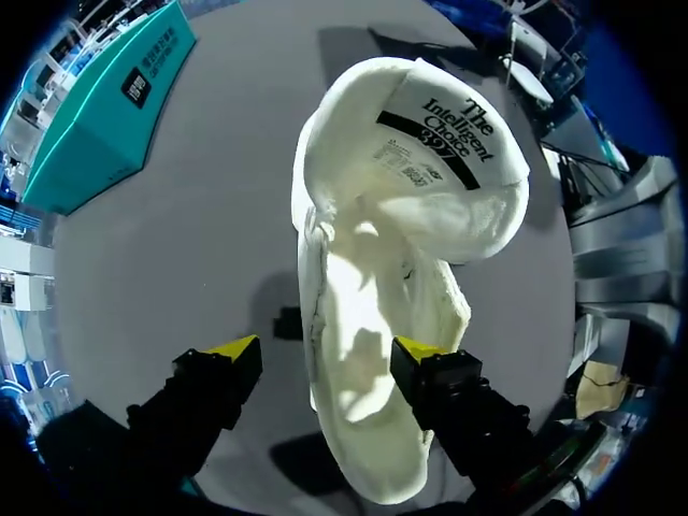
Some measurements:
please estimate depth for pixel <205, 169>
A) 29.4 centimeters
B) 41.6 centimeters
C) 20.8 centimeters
C)
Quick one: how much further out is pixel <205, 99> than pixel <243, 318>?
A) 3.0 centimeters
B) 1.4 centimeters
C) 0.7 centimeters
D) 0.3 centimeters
A)
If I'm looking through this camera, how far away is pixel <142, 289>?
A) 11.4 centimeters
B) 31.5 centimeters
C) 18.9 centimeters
C)
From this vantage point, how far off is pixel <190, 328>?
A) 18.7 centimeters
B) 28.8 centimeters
A)
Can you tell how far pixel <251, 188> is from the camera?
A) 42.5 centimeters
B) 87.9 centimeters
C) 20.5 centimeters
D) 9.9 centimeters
C)
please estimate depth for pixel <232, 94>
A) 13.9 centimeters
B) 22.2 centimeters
B)
